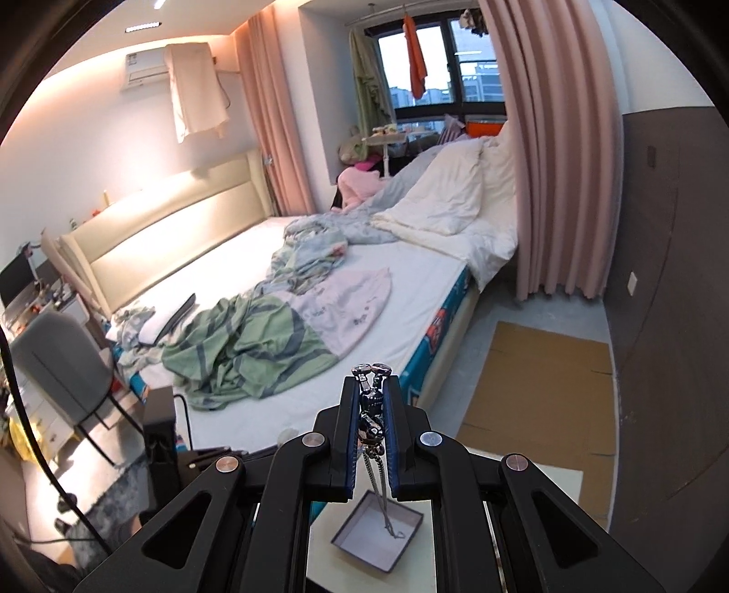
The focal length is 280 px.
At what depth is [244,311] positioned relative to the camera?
84.9 cm

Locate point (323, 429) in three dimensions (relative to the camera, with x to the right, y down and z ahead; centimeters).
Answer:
(-1.4, 3.6, 8.2)

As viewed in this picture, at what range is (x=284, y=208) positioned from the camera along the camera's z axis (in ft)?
7.622

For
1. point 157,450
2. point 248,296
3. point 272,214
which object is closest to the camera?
point 157,450

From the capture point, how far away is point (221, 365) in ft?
2.218

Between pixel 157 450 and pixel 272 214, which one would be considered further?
pixel 272 214

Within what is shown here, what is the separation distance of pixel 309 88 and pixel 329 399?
217.4 centimetres

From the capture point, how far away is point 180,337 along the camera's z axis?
0.684 meters

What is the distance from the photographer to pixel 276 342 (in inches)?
29.63

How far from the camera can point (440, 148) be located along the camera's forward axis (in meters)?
1.652

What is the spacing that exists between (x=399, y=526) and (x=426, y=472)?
16.51 inches

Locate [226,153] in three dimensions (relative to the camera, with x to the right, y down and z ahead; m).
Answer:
(-1.220, -1.385, 1.908)

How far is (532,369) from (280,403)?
3.563ft

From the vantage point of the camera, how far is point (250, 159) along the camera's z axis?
209.0 centimetres

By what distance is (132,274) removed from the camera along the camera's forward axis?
1.469 m

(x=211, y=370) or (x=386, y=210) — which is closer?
(x=211, y=370)

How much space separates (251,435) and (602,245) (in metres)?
1.818
